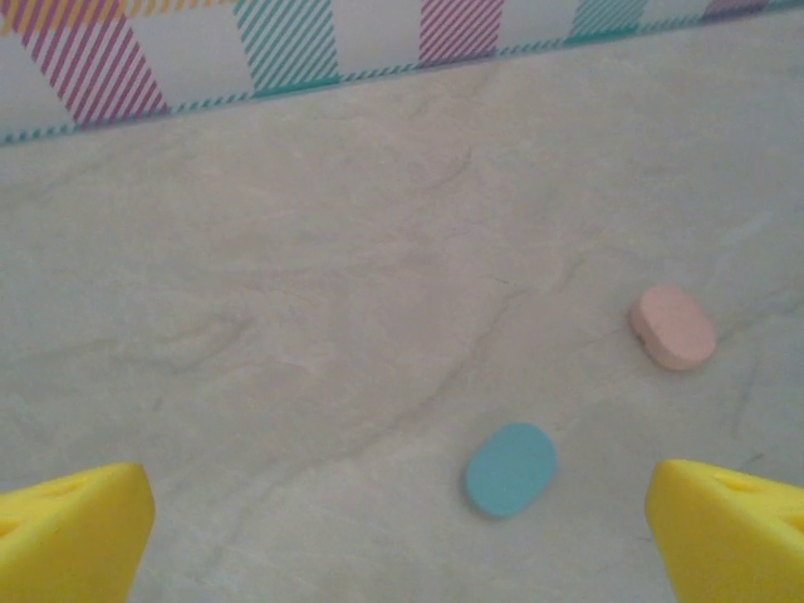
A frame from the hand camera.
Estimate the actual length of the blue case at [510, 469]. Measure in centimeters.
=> I'd guess 6.0 centimeters.
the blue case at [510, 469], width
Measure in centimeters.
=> Just about 4.1 centimeters.
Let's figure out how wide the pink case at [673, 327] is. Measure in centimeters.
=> Best guess: 4.7 centimeters.
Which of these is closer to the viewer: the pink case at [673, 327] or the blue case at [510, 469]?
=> The blue case, by the look of it.
